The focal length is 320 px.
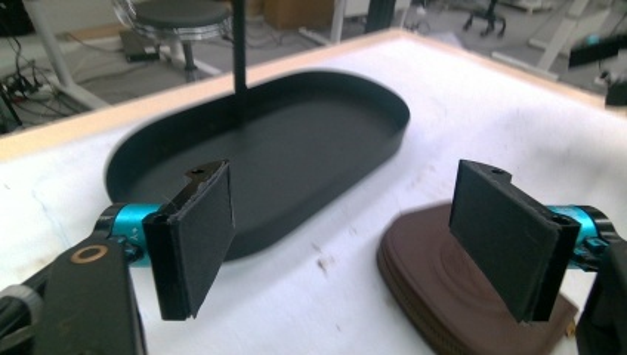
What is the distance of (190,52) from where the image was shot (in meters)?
1.120

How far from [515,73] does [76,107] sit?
1685mm

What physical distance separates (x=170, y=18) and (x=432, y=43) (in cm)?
74.5

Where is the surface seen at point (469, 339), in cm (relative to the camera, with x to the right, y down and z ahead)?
(8.1, 8.4, 16.5)

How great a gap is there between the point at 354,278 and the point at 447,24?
3439 millimetres

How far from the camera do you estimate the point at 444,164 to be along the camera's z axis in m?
0.321

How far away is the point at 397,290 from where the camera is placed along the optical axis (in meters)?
0.197

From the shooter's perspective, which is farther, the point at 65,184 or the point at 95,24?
the point at 95,24

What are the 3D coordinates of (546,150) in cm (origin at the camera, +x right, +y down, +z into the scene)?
(26.3, -3.1, 36.0)

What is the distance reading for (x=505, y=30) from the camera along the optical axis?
10.056 ft

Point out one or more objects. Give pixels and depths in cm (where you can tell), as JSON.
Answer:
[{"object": "tray", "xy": [370, 139]}, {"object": "pouch", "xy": [444, 295], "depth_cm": 18.1}]

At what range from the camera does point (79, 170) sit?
0.874 ft

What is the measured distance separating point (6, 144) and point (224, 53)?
6.017 feet

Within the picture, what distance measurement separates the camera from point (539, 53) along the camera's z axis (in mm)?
2614

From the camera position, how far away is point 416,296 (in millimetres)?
183

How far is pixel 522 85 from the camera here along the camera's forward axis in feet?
1.637

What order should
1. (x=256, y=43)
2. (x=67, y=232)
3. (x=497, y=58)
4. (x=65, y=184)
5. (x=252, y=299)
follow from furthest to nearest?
(x=497, y=58)
(x=256, y=43)
(x=65, y=184)
(x=67, y=232)
(x=252, y=299)

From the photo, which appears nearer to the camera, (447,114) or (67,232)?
(67,232)
